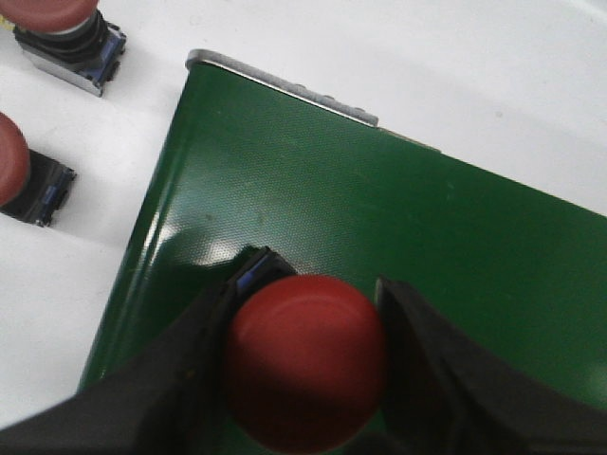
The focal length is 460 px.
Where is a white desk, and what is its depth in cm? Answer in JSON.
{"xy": [86, 283], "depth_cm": 22.6}
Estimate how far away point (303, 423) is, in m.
0.10
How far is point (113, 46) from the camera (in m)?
0.22
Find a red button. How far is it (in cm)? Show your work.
Pixel: (306, 366)
Edge pixels: (223, 364), (384, 364)
Span in pixels = 384 - 223 = 161 px
Physical span ≈ 3.6 cm
Distance = focal length * physical span / span in pixels = 460 * 3.6 / 161 = 10.3 cm
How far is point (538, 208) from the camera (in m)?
0.21
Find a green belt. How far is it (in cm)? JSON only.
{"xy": [397, 247], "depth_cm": 19.5}
